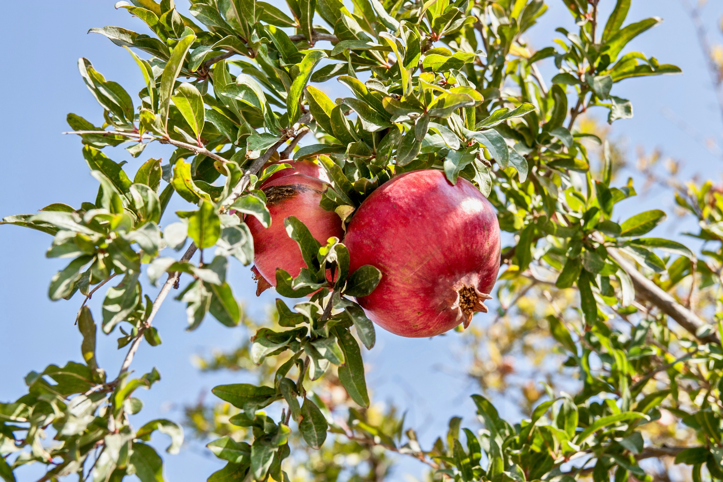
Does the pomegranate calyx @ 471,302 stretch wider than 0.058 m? no
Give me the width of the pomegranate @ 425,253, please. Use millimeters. I'd say 90 mm.
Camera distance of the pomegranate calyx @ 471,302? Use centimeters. Somewhere near 39.6 cm.
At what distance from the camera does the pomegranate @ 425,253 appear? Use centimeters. I'd estimate 37.0 cm.
